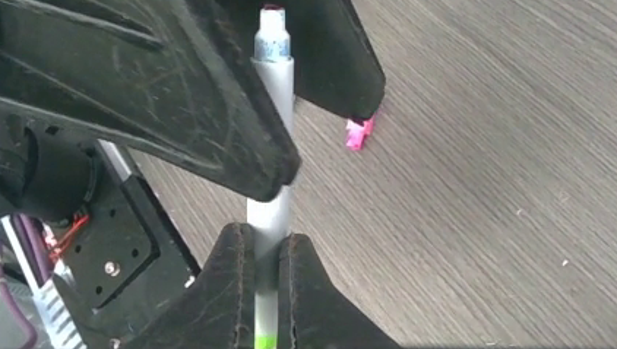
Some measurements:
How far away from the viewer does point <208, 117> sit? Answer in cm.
12.2 cm
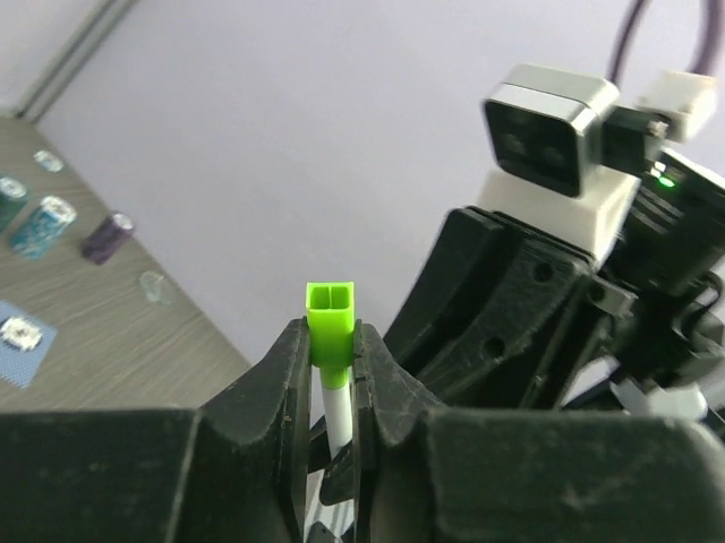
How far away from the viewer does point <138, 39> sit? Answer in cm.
72.4 cm
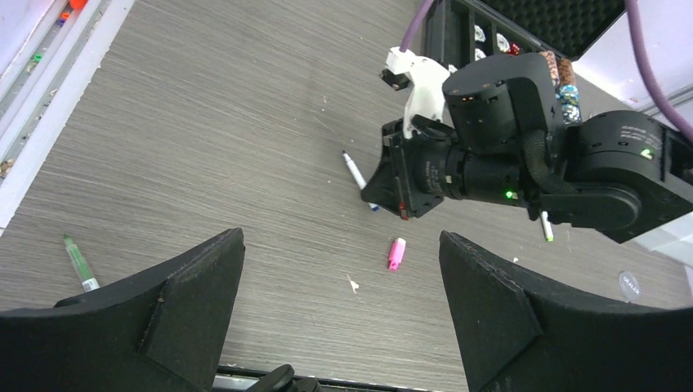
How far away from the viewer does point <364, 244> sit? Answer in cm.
42.8 cm
